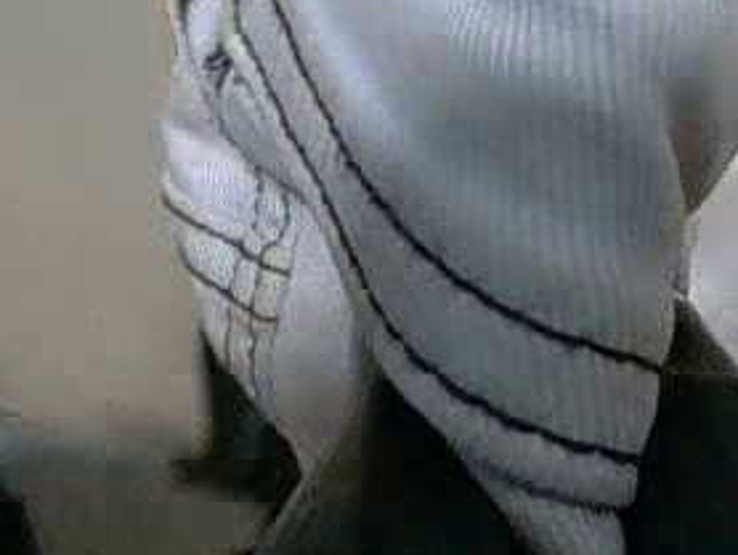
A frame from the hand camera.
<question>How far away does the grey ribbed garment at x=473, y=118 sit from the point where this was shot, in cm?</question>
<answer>6.3 centimetres</answer>
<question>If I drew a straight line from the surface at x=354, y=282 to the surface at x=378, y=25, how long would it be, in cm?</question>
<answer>1.7 centimetres</answer>
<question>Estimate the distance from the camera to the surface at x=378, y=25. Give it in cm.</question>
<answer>6.8 centimetres</answer>
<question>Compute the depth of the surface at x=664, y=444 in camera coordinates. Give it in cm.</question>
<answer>6.4 centimetres</answer>
